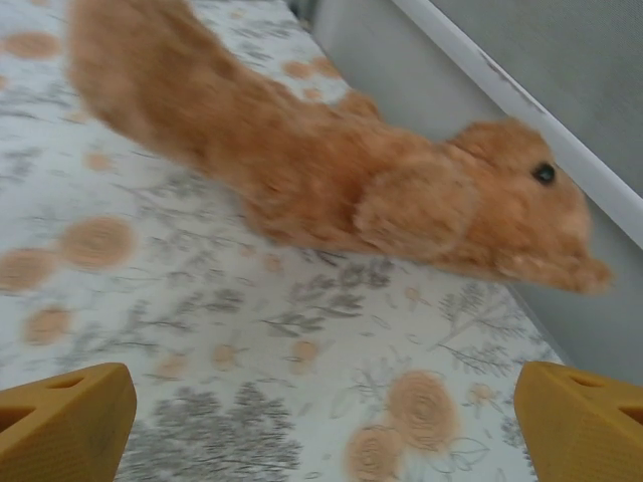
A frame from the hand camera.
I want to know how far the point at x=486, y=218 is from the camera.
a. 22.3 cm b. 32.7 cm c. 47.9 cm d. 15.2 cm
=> a.
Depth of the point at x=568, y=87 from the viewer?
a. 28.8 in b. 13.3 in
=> b.
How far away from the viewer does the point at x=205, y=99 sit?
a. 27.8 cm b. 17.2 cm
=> b.
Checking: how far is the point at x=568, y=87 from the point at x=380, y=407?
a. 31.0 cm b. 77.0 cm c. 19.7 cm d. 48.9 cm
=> a.
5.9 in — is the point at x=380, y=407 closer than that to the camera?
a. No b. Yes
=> a.
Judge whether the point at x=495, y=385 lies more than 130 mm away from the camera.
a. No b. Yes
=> b.
